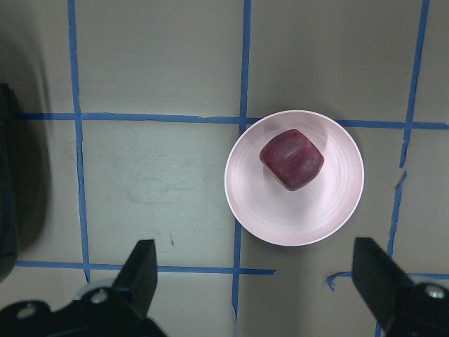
Input: The plate located at (283, 217): nearer than 14 cm to the end effector's fingertips? Yes or no?
Output: no
